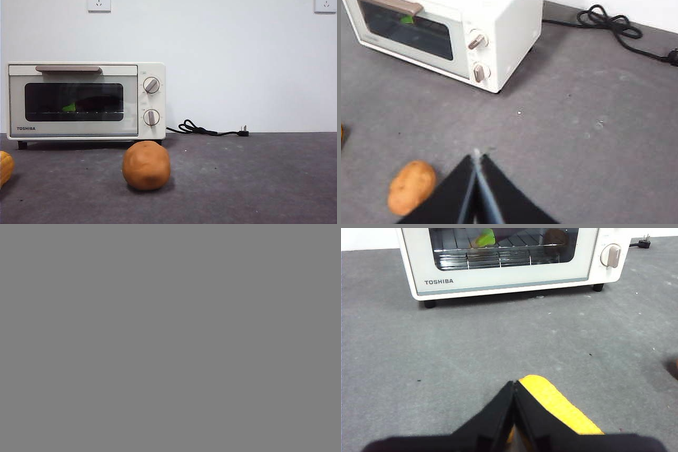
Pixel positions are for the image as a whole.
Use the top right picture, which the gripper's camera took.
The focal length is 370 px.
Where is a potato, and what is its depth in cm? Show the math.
Position in the image: (411, 185)
Edge pixels: (388, 209), (432, 166)
Span in the image = √((432 − 388)² + (209 − 166)²) = 62 px
Actual span ≈ 9.0 cm
Distance from the camera = focal length × actual span / span in the image = 370 × 9.0 / 62 = 53.7 cm
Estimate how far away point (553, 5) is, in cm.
94.2
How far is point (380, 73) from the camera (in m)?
0.811
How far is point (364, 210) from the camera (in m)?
0.596
